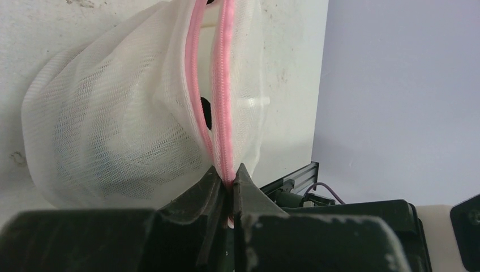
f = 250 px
Please say distance from gripper finger tip until the bag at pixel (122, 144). Answer: 65 mm.
